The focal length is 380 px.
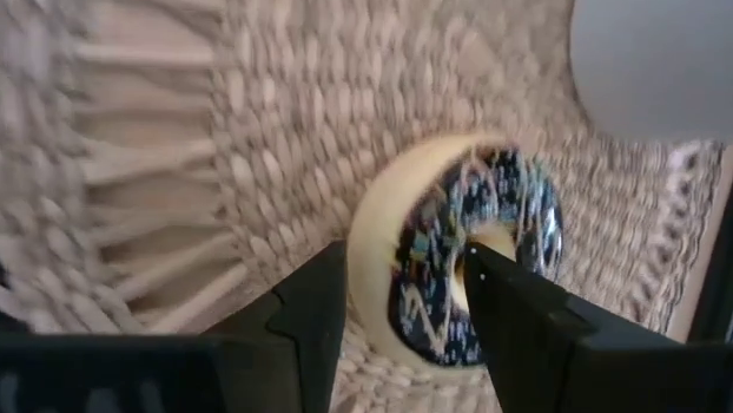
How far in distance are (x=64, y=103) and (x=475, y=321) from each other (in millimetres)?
111

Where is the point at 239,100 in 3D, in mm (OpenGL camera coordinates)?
(-37, 31, -109)

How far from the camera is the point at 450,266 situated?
11.2 centimetres

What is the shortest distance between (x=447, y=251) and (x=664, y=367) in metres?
0.070

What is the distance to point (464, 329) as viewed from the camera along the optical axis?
118mm

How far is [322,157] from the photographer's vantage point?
12.2 centimetres

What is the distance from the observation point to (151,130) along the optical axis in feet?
0.326

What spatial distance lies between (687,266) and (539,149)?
0.591ft

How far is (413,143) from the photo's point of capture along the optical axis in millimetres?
138

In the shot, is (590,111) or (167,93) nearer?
(167,93)

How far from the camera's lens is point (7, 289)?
86 mm

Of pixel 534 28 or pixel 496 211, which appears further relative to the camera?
pixel 534 28

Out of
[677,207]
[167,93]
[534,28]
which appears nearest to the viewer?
[167,93]

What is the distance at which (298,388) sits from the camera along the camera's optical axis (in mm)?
70

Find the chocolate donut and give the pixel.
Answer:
(455, 269)

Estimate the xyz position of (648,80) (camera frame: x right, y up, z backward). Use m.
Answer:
(0.112, 0.050, -0.149)

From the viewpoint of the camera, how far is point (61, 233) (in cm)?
9.1
